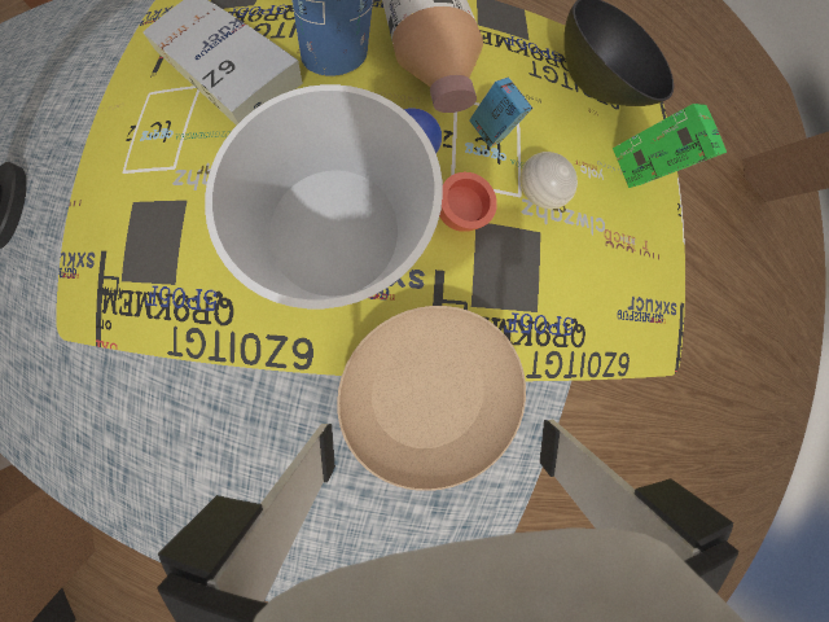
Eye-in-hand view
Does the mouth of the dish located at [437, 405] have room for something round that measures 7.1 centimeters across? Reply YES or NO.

YES

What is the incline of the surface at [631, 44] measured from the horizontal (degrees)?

69 deg

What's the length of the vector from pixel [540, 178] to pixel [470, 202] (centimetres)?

5.2 centimeters

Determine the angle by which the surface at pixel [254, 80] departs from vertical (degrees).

89 deg

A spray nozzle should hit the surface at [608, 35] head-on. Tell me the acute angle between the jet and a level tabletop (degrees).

27 deg

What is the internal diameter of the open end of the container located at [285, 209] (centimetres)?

9.3 centimeters

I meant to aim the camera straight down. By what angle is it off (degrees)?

10 deg

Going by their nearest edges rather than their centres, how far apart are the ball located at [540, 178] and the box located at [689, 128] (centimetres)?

8.7 centimeters

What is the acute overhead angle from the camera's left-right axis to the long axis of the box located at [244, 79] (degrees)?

43 deg

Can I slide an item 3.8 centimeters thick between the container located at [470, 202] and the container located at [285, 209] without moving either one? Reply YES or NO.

NO

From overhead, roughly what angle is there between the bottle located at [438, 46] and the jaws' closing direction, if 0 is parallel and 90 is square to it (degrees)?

80 deg

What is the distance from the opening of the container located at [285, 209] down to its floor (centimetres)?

8.6 centimeters

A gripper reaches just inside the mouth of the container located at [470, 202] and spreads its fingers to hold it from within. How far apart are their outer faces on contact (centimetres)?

3.0 centimeters

